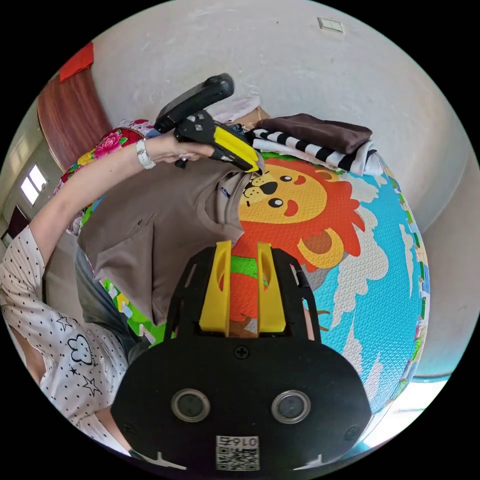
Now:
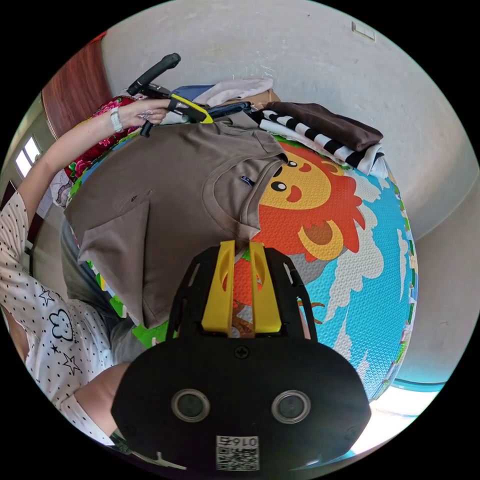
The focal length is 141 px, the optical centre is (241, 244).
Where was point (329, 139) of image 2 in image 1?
[319, 147]
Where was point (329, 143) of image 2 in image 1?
[320, 151]
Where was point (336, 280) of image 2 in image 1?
[340, 286]
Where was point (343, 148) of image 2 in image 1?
[334, 153]
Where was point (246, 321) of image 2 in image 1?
[253, 333]
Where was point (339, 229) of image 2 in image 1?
[338, 235]
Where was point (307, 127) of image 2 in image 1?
[297, 140]
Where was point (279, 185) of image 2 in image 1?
[276, 202]
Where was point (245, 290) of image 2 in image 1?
[250, 304]
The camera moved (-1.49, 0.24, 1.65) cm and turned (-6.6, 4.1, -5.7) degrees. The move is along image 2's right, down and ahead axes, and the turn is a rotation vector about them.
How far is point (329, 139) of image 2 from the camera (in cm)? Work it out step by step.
Same point in image 1: (319, 147)
Lens distortion: too large to triangulate
Depth by eye: about 31.3 cm
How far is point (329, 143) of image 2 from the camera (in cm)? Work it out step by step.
Same point in image 1: (320, 151)
Lens distortion: too large to triangulate
Depth by eye: about 31.1 cm
